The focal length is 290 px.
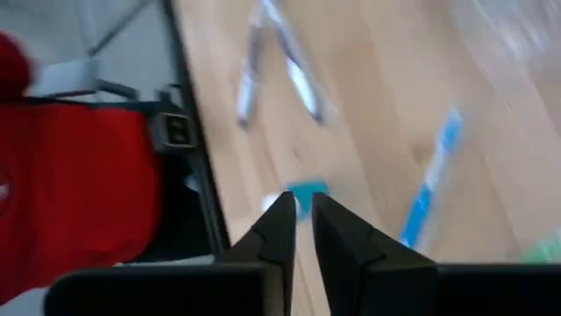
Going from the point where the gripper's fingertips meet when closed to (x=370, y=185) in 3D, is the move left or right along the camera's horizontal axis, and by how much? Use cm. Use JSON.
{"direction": "right", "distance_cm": 7.6}

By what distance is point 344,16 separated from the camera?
0.283 meters

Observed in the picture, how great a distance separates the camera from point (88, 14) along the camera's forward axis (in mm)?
2181

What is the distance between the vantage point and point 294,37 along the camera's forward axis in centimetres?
31.2

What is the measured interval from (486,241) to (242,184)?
0.805 feet

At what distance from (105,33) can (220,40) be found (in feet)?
7.124

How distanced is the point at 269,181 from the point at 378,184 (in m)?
0.121

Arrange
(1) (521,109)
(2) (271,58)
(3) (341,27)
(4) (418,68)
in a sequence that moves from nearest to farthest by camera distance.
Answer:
(1) (521,109)
(4) (418,68)
(3) (341,27)
(2) (271,58)

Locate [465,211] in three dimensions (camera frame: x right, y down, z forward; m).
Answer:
(0.152, 0.045, 0.229)

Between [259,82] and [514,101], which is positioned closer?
[514,101]

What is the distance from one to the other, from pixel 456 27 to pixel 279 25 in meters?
0.172

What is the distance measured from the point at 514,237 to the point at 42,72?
1.123 m

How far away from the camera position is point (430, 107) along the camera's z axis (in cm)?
24.3

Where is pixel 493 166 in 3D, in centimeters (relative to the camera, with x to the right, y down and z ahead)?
(16.7, 0.8, 22.0)

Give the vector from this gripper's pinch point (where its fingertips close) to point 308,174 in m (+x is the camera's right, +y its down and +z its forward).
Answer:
(0.020, 0.001, 0.193)

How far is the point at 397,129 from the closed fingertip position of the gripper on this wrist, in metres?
0.181

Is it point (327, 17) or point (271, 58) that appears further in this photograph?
point (271, 58)

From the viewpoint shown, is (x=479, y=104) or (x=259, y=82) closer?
(x=479, y=104)

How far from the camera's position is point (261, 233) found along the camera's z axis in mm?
72

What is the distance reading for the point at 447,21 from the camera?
9.33 inches

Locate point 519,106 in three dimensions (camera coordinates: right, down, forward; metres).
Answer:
(0.181, -0.037, 0.213)

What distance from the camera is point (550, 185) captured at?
20.4 cm

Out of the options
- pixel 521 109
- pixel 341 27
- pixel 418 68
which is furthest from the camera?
pixel 341 27

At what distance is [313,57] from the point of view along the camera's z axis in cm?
30.0

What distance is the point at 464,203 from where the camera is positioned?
0.230m

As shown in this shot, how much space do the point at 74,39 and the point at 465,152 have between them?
2884 mm

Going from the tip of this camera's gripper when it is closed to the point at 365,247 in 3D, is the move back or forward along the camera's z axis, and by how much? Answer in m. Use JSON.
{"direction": "back", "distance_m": 0.044}
